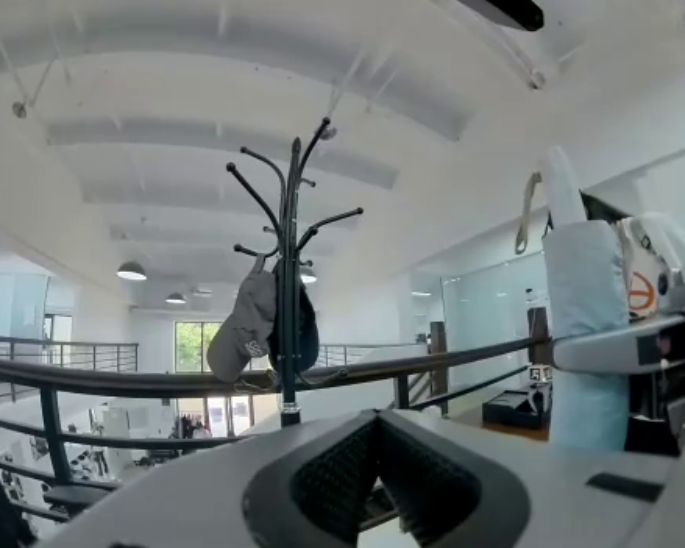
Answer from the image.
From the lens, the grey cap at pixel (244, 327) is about 1.6 ft away.
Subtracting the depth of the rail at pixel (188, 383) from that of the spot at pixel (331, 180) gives 10.8 ft.
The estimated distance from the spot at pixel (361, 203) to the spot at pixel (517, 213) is 10.1 ft.
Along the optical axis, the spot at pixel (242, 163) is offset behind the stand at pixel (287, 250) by 9.3 ft.
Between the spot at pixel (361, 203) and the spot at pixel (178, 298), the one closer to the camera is the spot at pixel (361, 203).
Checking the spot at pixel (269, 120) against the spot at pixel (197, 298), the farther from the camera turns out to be the spot at pixel (197, 298).
